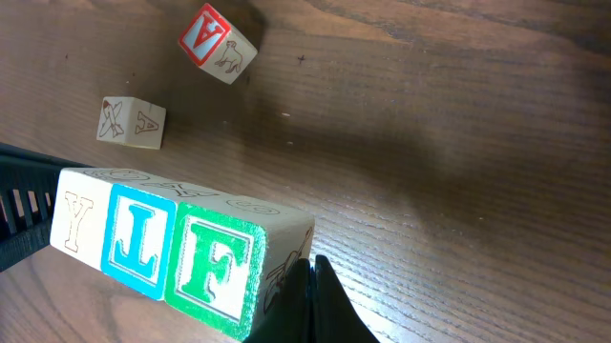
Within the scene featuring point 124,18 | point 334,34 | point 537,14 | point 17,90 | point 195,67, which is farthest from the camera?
point 17,90

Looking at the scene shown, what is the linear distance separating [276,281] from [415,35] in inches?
5.73

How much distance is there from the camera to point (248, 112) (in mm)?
197

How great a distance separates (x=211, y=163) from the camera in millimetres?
204

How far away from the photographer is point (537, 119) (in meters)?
0.138

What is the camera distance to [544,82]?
0.139 m

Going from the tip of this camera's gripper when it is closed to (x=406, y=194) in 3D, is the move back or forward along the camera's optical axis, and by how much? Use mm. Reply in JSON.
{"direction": "forward", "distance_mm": 61}

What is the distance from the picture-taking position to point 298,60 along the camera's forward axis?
18.7cm

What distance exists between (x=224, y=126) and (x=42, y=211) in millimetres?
108

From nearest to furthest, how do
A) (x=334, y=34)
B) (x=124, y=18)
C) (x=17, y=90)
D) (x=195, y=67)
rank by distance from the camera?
(x=334, y=34), (x=195, y=67), (x=124, y=18), (x=17, y=90)

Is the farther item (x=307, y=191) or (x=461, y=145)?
(x=307, y=191)

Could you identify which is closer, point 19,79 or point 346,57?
point 346,57

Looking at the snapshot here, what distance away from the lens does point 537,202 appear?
0.135 metres

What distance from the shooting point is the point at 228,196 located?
3.89 inches

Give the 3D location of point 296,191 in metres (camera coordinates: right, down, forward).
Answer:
(-0.004, 0.013, 0.179)

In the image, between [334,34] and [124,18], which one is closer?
[334,34]

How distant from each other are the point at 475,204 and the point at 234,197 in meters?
0.112

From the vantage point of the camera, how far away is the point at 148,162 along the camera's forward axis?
0.740ft

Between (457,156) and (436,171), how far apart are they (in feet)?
0.038

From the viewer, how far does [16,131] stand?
11.65 inches

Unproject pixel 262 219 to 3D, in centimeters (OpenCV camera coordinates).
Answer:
(-1.0, 1.3, 8.0)

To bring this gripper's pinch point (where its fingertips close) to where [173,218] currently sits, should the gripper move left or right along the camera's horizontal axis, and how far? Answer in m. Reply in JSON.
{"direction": "left", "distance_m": 0.035}

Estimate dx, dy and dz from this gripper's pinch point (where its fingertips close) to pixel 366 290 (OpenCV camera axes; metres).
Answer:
(0.033, 0.027, 0.064)

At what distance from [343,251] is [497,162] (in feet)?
0.283

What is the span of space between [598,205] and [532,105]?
49mm

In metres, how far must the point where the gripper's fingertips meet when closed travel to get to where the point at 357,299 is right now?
0.078

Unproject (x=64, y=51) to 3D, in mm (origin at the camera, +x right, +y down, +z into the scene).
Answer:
(-218, -109, 281)
